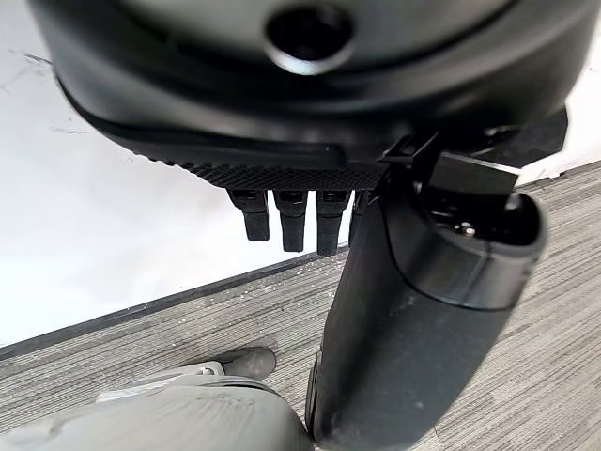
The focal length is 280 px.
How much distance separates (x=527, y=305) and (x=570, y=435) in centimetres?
33.5

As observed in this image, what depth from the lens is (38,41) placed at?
5.55 inches

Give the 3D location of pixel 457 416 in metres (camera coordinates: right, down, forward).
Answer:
(0.314, 0.395, 0.623)

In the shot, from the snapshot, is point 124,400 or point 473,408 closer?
point 124,400

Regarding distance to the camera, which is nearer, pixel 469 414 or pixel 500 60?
pixel 500 60

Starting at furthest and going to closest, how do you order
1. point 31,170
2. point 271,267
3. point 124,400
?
point 271,267 > point 31,170 > point 124,400

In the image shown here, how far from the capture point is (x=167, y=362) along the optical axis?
51.4cm

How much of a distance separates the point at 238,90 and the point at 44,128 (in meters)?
0.209

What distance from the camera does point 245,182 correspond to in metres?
0.088

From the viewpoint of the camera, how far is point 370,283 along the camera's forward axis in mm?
63

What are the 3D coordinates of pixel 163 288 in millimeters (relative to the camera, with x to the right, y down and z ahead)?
(-246, 87, 468)

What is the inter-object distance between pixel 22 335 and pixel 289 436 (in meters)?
0.558

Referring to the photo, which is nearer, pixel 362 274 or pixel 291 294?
pixel 362 274

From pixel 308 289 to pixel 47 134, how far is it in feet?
1.592

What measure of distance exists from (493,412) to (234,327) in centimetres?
61.4

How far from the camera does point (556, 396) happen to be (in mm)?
709

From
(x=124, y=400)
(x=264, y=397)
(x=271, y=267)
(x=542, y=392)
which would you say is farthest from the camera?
(x=542, y=392)

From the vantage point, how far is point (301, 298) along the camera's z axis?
598mm

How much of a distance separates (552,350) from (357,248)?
950 mm

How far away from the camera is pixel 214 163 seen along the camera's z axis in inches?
2.60

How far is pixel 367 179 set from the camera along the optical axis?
0.253 ft

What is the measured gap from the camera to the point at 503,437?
643 millimetres

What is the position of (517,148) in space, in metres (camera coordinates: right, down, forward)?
(0.038, -0.016, 0.053)
